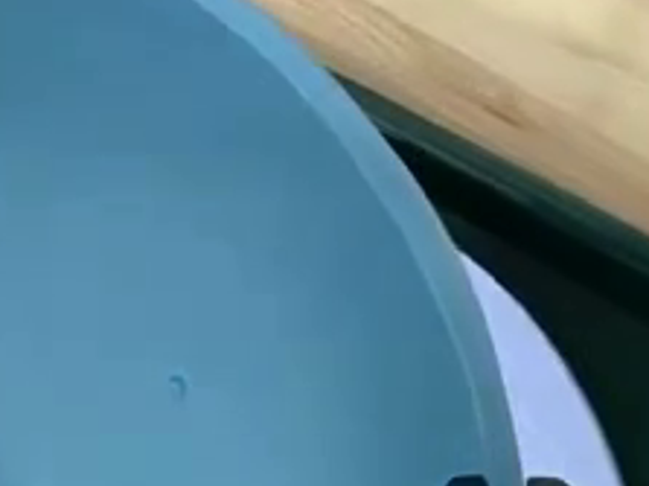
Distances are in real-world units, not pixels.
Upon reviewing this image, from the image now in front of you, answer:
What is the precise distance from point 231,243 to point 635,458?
0.544 ft

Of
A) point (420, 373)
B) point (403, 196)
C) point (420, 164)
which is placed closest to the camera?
point (403, 196)

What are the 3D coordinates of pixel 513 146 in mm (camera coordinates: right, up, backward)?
(59, 29, -293)

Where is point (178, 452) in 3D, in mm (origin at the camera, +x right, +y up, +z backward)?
(-24, -35, -155)

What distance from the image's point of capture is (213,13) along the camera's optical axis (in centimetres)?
10.9

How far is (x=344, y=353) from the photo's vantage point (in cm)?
13.5

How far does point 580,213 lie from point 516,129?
0.05 meters

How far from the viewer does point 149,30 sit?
12.4 centimetres

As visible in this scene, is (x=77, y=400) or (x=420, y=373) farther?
(x=77, y=400)

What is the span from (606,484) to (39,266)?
0.492 feet

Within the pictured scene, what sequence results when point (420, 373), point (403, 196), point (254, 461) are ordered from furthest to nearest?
point (254, 461) → point (420, 373) → point (403, 196)

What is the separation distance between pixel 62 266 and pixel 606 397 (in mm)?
169

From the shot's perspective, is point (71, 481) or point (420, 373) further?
point (71, 481)

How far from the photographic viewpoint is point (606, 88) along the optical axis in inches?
10.97

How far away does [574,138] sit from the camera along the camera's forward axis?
0.28 metres

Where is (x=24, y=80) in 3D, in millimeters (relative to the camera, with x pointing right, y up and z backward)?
(-40, 22, -138)

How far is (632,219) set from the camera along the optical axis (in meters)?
0.27

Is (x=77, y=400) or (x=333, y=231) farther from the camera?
(x=77, y=400)

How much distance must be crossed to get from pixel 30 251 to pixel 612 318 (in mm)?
171

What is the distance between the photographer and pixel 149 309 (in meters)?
0.15

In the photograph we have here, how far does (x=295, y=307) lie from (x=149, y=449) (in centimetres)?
3.9

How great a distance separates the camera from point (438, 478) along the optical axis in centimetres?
12.3

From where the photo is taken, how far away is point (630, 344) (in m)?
0.26
